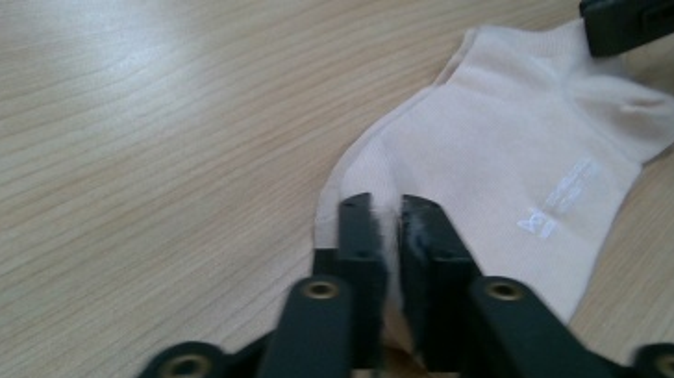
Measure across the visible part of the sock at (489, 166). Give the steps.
Real size ≈ 9.2 cm
Edges: (403, 102), (599, 248)
Apparent size = sqrt((599 - 403)^2 + (248 - 102)^2) = 244 px
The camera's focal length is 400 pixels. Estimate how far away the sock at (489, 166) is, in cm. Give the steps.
Depth = focal length * real size / apparent size = 400 * 9.2 / 244 = 15.1 cm
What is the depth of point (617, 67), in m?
0.192
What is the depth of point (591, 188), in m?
0.153
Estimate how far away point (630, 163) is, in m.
0.169
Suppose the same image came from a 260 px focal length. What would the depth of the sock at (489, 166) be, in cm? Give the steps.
Depth = focal length * real size / apparent size = 260 * 9.2 / 244 = 9.8 cm
